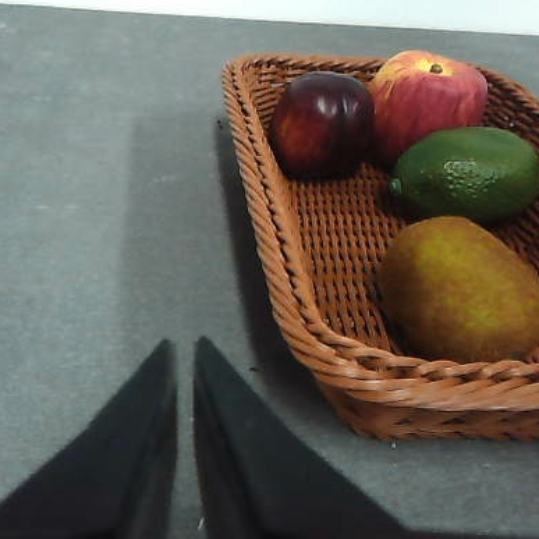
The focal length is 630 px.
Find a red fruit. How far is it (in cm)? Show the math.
Pixel: (429, 100)
Edge pixels: (375, 116), (480, 71)
Size in pixels = √((480 - 375)² + (116 - 71)²) = 114 px
Real size ≈ 6.6 cm
Distance = focal length × real size / size in pixels = 630 × 6.6 / 114 = 36.5 cm
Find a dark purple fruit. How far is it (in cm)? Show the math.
Pixel: (322, 121)
Edge pixels: (321, 71), (321, 178)
Size in pixels = 178 - 71 = 107 px
Real size ≈ 6.5 cm
Distance = focal length × real size / size in pixels = 630 × 6.5 / 107 = 38.3 cm
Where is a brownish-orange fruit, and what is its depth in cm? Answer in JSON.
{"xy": [461, 290], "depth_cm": 24.8}
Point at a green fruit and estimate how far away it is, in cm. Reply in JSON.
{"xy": [468, 169], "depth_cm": 32.8}
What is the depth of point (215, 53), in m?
0.61
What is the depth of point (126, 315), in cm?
29.6
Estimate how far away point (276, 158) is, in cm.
38.9
